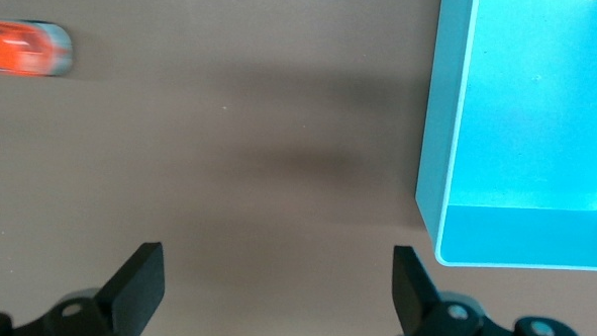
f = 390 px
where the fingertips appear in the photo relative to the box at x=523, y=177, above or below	Below
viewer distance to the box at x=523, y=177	439 millimetres
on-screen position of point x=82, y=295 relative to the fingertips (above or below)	Below
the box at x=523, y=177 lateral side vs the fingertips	Right
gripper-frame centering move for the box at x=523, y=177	Right: 258 millimetres / down: 45 millimetres
